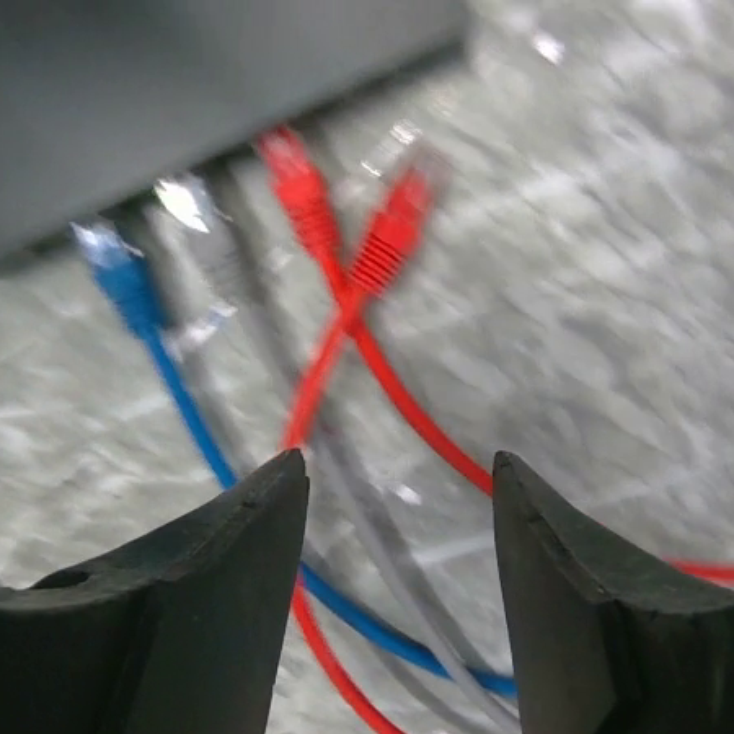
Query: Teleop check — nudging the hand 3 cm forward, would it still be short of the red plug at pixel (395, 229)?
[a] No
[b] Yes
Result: b
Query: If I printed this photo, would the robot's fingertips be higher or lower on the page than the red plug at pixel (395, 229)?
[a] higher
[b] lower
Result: b
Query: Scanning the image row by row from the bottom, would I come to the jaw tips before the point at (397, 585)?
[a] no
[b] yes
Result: a
